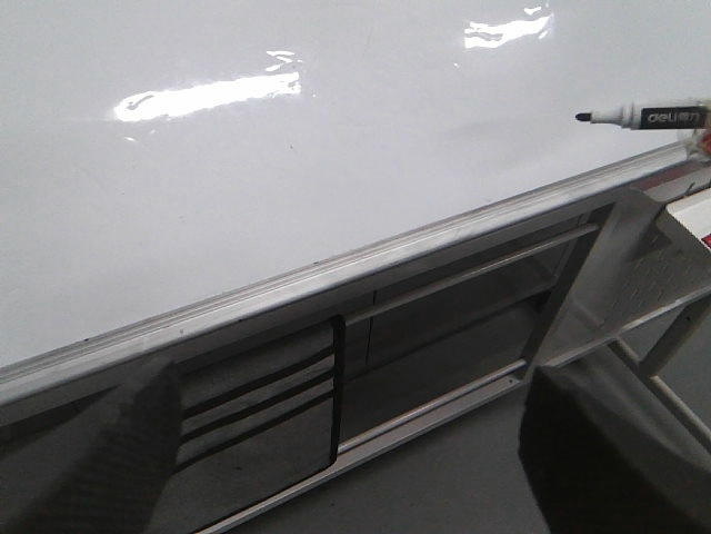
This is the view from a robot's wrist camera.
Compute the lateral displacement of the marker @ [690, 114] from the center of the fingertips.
Maybe 164 mm to the right.
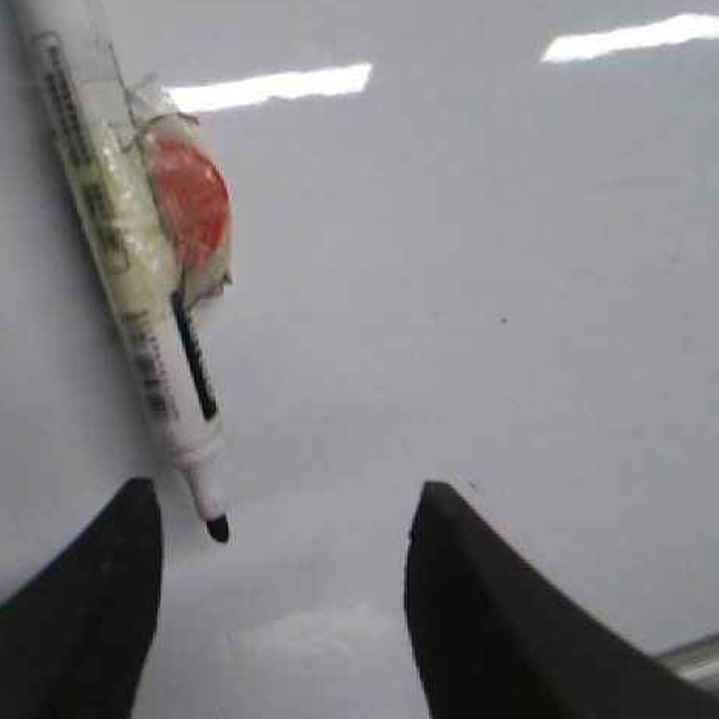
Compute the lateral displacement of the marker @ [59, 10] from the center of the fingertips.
Maybe 42 mm to the left.
